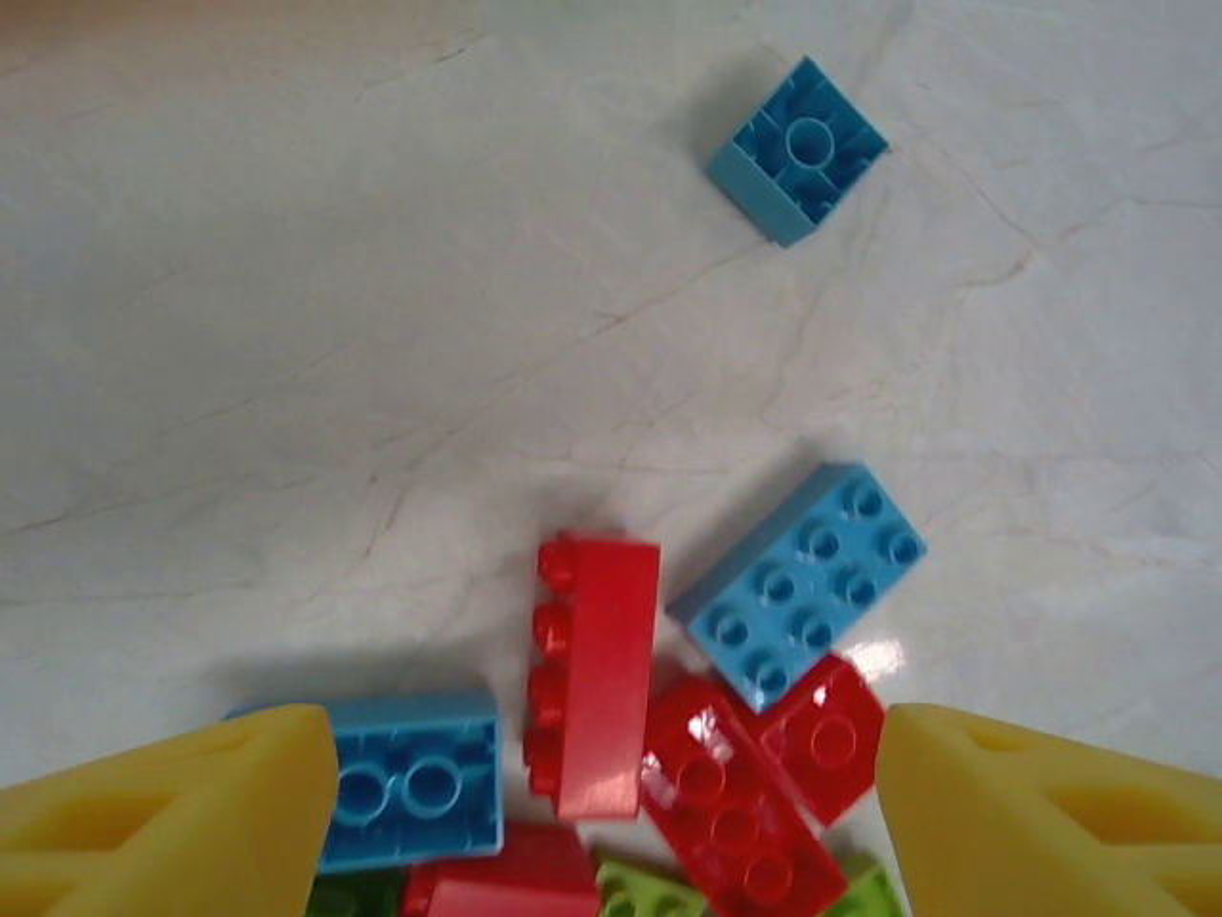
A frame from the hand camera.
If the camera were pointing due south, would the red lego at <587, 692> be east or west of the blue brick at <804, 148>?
east
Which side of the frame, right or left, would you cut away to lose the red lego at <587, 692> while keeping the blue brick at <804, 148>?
left
